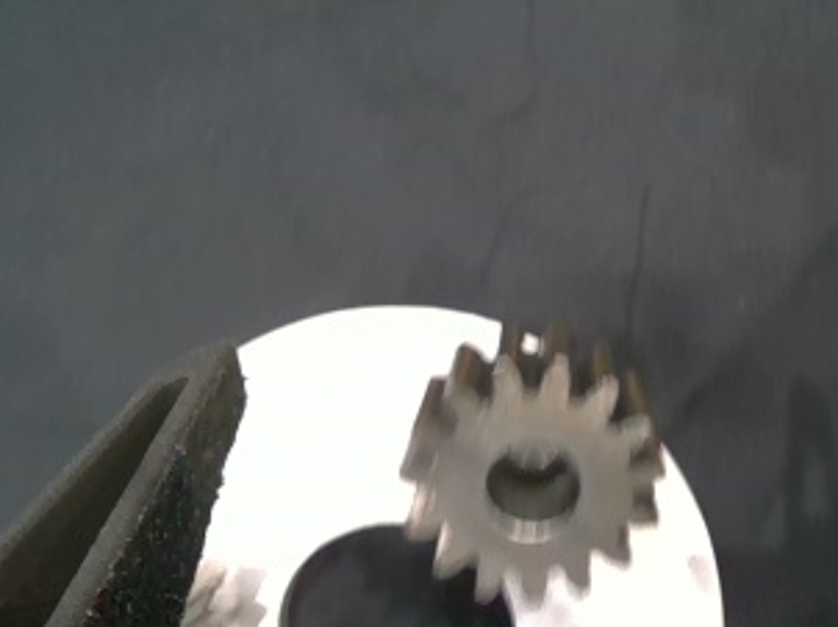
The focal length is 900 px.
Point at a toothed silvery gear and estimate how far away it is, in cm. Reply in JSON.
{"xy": [536, 453], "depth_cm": 14.2}
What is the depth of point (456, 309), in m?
0.194
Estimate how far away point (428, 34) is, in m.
0.194
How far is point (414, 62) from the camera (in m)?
0.194
